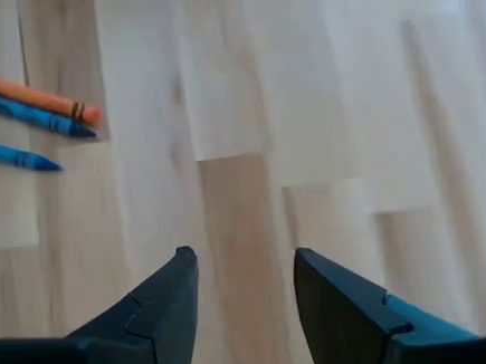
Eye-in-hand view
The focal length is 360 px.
[request] Camera-to-orange crayon at x=57, y=104 range?
1: 19 cm
2: 10 cm
3: 39 cm
[reply] 1
[request] Determine if the orange crayon at x=57, y=104 is positioned left of the end effector.
1: No
2: Yes
[reply] 2
[request] Going by the picture from the wrist, should the gripper shift up or shift down to point at the orange crayon at x=57, y=104?
1: up
2: down
[reply] 1
